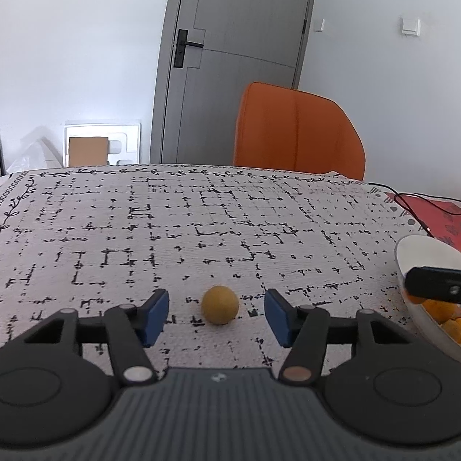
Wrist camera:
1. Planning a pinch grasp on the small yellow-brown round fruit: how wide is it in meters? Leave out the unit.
0.027
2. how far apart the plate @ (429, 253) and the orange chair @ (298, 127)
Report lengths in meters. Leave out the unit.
0.583
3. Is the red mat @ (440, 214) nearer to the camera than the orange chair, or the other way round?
red mat
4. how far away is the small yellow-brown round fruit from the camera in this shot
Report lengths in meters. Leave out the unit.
0.180
